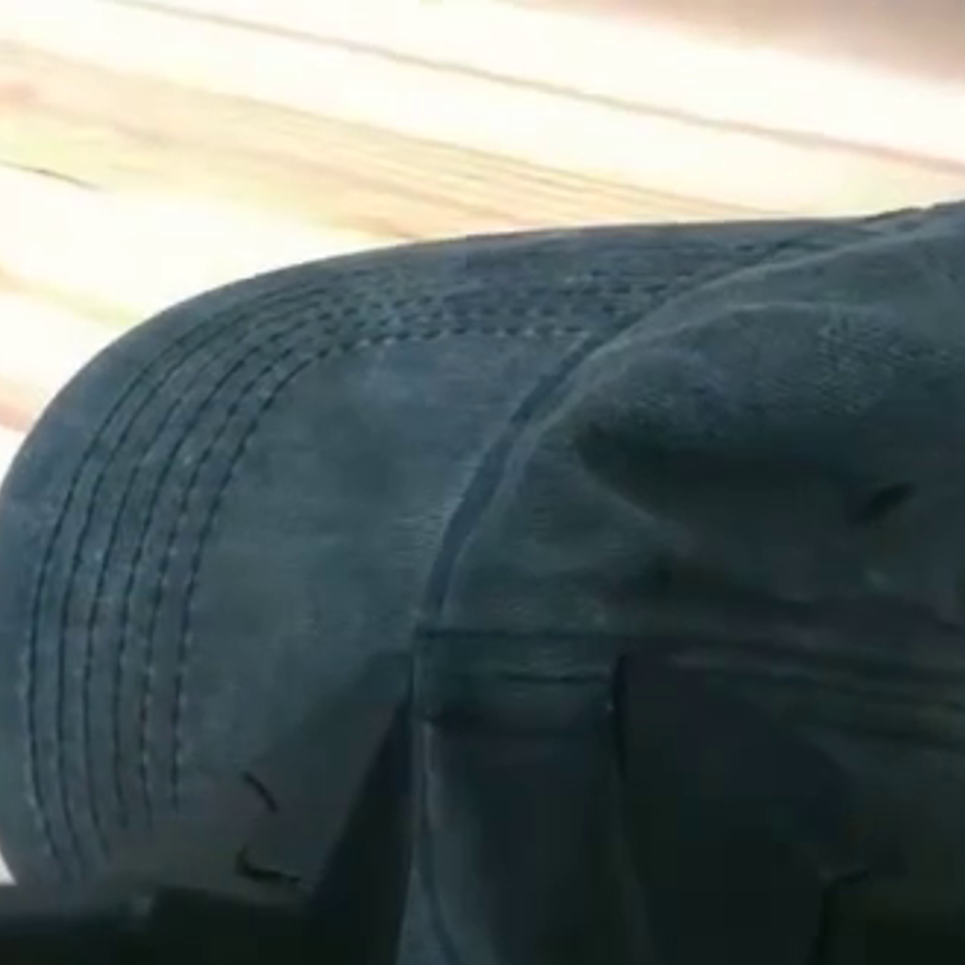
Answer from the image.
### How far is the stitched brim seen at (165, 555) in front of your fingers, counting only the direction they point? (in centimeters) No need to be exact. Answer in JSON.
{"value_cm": 3}

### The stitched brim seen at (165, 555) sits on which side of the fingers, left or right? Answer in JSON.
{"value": "left"}

